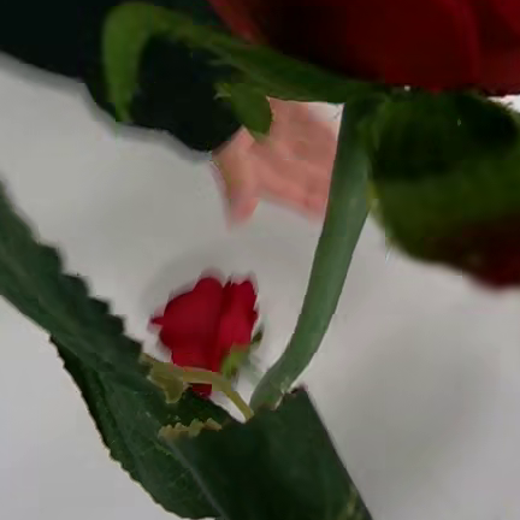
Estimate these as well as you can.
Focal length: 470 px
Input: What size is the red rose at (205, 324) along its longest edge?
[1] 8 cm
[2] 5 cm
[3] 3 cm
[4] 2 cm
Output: 1
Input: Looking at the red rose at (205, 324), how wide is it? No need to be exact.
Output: 5 cm.
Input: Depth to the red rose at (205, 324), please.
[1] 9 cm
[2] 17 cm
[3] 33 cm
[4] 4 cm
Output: 3
